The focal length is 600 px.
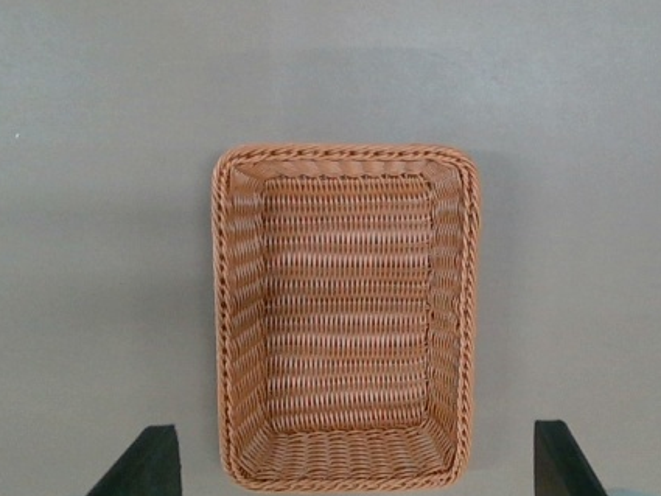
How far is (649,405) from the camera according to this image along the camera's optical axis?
2.062 ft

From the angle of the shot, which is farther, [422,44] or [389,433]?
[389,433]

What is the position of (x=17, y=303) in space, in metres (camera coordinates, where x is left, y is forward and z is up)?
(0.318, 0.656, -0.056)

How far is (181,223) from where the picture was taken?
62.9 cm

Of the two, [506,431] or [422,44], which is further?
[506,431]

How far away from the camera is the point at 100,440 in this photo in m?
0.68

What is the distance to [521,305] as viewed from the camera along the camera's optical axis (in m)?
0.62

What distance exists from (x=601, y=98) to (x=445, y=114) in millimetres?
158

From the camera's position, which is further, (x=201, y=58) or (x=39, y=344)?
(x=39, y=344)

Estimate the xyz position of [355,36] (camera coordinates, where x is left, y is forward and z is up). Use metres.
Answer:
(-0.025, 0.579, 0.207)

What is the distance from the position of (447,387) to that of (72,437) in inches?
15.76

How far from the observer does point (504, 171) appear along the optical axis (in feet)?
1.95

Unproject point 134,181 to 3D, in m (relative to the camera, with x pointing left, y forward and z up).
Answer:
(0.194, 0.624, 0.068)

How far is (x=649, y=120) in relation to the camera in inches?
22.48

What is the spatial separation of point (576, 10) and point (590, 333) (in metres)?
0.33

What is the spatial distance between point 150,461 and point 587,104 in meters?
0.56

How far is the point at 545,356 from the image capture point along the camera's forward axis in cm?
62.7

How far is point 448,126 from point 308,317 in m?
0.24

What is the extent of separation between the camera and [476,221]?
1.785 feet

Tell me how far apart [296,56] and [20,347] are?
0.41 m

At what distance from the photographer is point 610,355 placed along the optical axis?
0.62 metres
